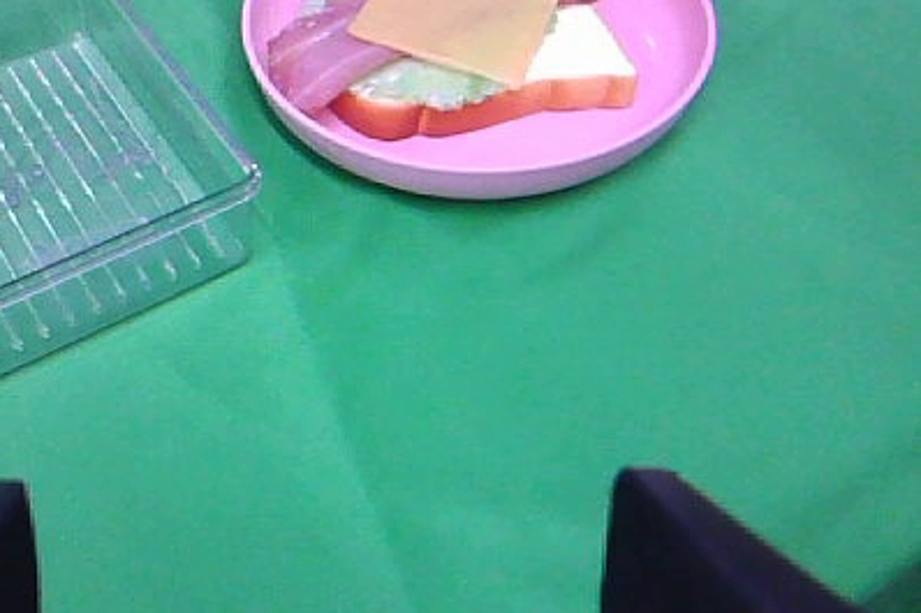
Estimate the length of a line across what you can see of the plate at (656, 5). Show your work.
True size ≈ 20.7 cm
Opposite edges: (244, 37), (716, 37)
Size in pixels = 716 - 244 = 472 px
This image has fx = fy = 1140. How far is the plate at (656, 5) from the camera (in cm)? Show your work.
Distance from the camera = focal length × true size / size in pixels = 1140 × 20.7 / 472 = 50.0 cm
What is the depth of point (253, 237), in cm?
47.3
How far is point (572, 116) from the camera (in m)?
0.507
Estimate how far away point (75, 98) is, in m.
0.532
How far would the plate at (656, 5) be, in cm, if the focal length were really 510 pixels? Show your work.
Distance from the camera = focal length × true size / size in pixels = 510 × 20.7 / 472 = 22.4 cm
